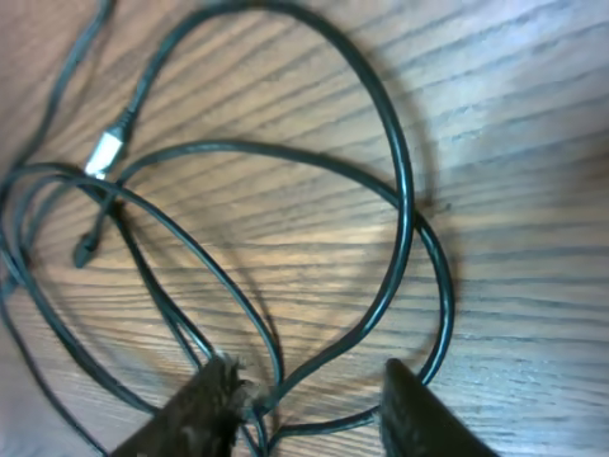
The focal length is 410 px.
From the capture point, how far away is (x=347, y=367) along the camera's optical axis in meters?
0.177

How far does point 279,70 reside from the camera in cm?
15.5

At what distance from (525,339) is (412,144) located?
7.6 centimetres

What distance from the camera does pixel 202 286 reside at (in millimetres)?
209

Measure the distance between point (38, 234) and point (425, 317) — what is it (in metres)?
0.257

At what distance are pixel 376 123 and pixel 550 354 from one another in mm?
96

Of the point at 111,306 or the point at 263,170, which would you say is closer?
the point at 263,170

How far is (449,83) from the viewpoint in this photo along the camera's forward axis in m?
0.126

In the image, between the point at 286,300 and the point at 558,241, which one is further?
the point at 286,300

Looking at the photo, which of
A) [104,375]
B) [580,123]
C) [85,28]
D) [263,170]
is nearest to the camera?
[580,123]

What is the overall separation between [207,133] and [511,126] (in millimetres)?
121

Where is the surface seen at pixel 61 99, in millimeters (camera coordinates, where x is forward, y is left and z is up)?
(227, 133, 71)

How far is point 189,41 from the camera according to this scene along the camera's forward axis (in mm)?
173

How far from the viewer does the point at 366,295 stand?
0.532 feet

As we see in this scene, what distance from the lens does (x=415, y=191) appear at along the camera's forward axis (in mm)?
141

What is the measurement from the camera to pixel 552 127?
0.379 ft

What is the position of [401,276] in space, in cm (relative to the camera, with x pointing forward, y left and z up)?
(14.5, -3.4, -1.7)
